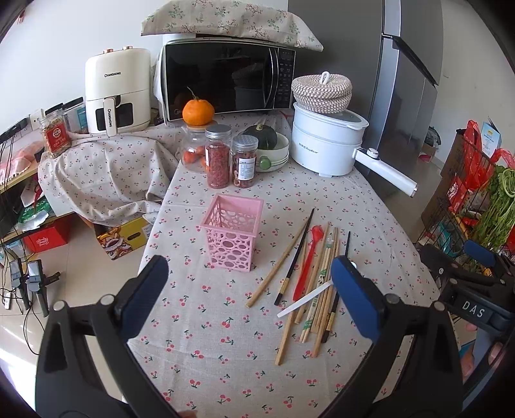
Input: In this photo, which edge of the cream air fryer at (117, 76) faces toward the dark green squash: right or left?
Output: right
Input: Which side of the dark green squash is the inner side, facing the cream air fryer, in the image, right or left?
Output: left
